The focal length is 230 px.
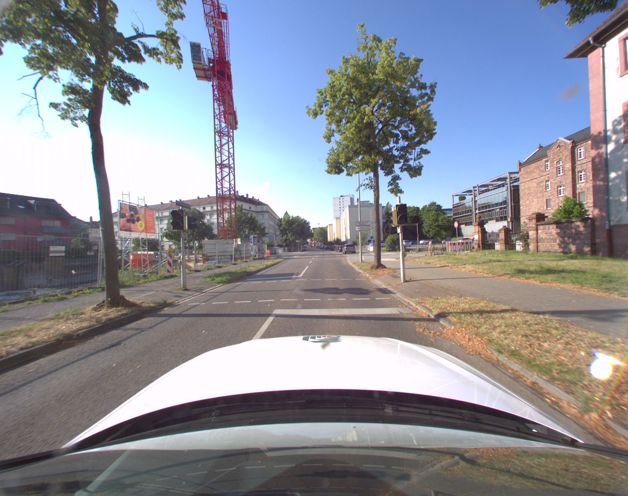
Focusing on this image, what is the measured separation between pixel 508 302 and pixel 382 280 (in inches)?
195

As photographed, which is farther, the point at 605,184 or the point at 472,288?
the point at 605,184

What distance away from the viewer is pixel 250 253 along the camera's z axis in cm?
3495

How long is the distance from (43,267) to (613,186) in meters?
63.7

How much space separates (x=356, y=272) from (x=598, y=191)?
13.9 metres

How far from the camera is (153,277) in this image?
12.1 metres

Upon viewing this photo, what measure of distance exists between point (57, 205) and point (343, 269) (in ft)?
212

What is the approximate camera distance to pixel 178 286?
9.66 m

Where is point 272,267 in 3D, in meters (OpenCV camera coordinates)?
(-3.77, 1.68, 19.36)

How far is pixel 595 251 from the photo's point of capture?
42.9 ft

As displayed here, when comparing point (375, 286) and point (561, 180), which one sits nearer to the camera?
point (375, 286)

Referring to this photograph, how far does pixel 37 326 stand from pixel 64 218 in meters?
65.0

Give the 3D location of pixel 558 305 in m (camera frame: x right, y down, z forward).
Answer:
(4.80, 1.16, 4.70)

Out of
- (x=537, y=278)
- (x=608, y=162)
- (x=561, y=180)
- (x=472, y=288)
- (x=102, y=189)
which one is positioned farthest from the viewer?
(x=561, y=180)

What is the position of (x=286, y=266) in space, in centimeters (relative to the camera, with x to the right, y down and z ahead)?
(-257, 160, 1901)

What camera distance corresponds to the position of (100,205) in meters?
5.96

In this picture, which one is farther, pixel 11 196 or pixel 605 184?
pixel 11 196

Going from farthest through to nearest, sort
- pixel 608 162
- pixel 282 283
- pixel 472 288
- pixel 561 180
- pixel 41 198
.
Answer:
1. pixel 41 198
2. pixel 561 180
3. pixel 608 162
4. pixel 282 283
5. pixel 472 288

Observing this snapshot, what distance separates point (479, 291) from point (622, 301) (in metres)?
2.36

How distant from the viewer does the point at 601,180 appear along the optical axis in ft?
41.7

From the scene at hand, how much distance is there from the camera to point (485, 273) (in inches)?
363

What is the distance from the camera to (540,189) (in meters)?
49.4

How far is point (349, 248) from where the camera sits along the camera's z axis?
40.5m
